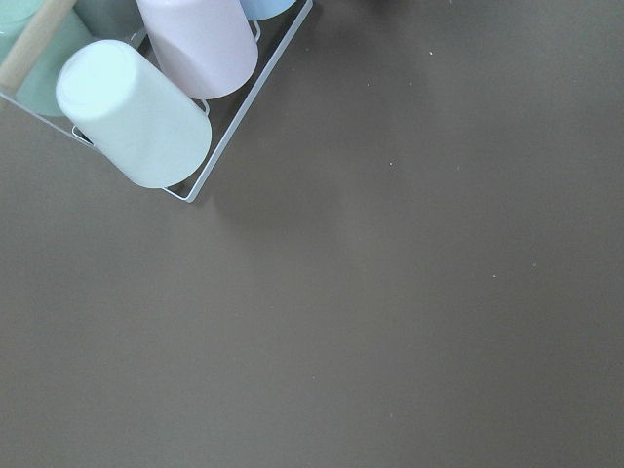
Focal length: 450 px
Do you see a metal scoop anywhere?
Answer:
no
Point to the cup rack.
Answer:
(234, 128)
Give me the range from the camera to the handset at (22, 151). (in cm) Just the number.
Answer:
not in this picture
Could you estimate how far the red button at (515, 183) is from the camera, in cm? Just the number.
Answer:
not found
Depth to the point at (424, 15), please. (in cm) Just the number.
Answer:
42.5
